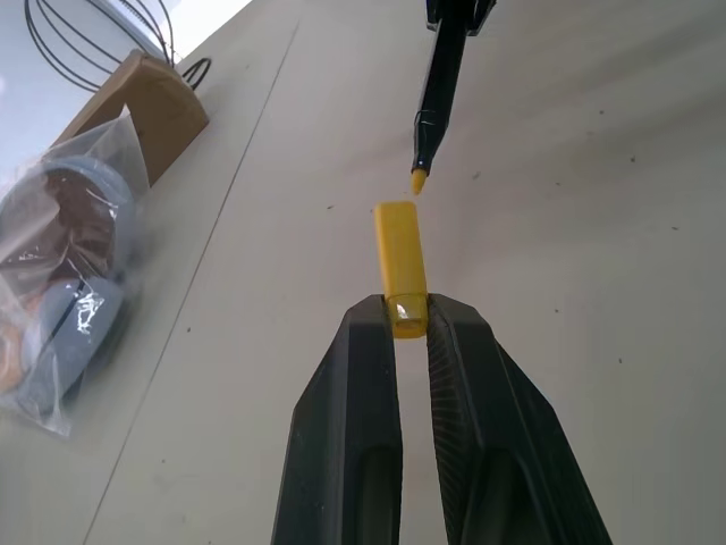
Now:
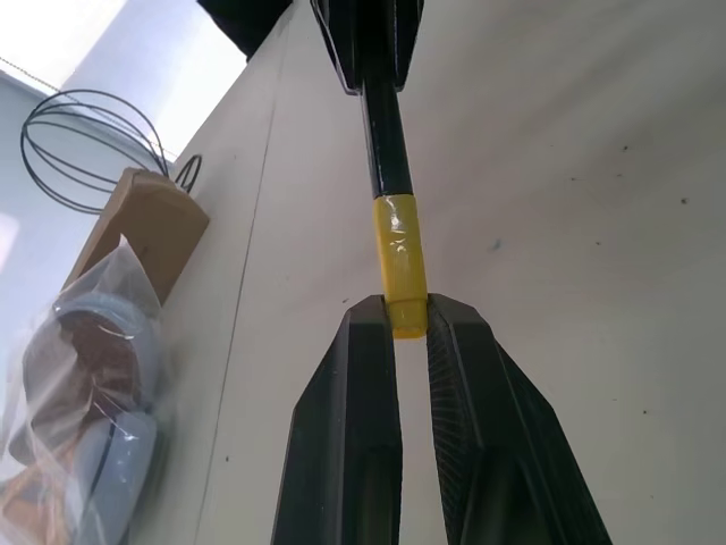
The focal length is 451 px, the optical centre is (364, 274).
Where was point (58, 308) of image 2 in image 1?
[48, 161]
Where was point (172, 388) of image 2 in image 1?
[143, 268]
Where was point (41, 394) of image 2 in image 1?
[15, 240]
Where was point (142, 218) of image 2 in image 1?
[144, 100]
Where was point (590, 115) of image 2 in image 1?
[586, 87]
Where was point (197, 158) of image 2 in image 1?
[207, 61]
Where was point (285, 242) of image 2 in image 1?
[283, 152]
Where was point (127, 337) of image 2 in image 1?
[111, 205]
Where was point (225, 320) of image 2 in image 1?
[208, 214]
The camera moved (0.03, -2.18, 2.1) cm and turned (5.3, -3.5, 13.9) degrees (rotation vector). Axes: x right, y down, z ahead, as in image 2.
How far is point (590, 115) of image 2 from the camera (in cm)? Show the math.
Same point in image 1: (586, 87)
Lens distortion: small
Corrected for the turn = (586, 87) rotated by (-5.3, 3.5, -13.9) degrees = (565, 79)
Parallax in y = 79 - 115 = -36 px
Pixels from centre = 79 - 274 = -195 px
Depth = (focal length * move down - pixels from centre * move ahead) / parallax = (451 * (-2.18) - (-195) * 2.1) / (-36) = (-983.18 - (-409.5)) / (-36) = -573.68 / (-36) = 15.9 cm
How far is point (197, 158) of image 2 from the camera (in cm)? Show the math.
Same point in image 1: (207, 61)
Lens distortion: small
Corrected for the turn = (207, 61) rotated by (-5.3, 3.5, -13.9) degrees = (203, 151)
Parallax in y = 151 - 158 = -7 px, too small to triangulate
Depth ≈ 72.1 cm
